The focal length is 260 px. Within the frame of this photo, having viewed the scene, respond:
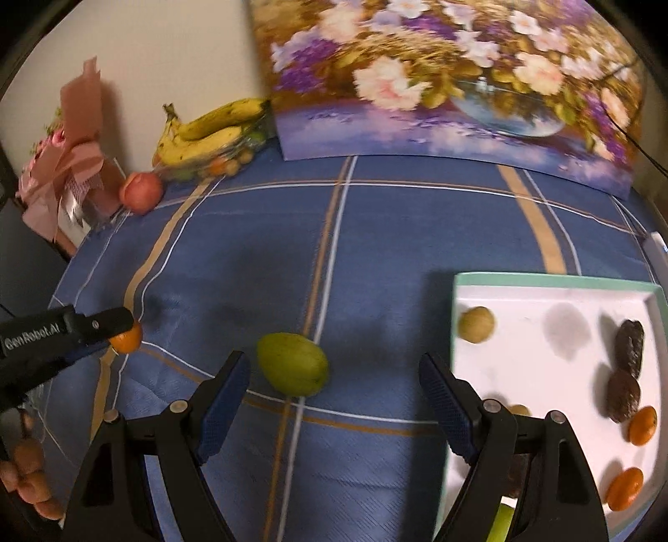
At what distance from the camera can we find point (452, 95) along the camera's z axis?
8.37 inches

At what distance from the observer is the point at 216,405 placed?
73 millimetres

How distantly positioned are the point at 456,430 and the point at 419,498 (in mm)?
90

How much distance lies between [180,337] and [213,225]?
0.448 feet

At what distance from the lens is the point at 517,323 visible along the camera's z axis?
0.152m

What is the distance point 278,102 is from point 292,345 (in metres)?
0.297

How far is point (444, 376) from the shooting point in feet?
0.281

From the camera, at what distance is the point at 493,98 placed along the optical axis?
196mm

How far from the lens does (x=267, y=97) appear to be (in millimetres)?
318

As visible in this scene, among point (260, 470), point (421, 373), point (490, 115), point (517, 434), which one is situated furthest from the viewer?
point (490, 115)

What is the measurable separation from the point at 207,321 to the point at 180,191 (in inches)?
11.00

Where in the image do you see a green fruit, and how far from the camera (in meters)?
(292,363), 0.140 meters

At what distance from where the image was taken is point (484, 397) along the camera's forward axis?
13.3 cm

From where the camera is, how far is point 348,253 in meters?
0.211

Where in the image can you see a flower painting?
[450,79]

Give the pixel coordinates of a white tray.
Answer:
[555, 280]

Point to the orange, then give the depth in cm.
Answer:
[126, 339], 14.1 cm

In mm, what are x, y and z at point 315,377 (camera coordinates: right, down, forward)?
(-10, 52, 140)

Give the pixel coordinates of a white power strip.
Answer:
(659, 245)

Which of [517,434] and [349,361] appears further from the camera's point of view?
[349,361]

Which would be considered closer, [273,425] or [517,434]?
[517,434]

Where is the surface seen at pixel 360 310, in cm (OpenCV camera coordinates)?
(1.9, 1.7, 18.4)
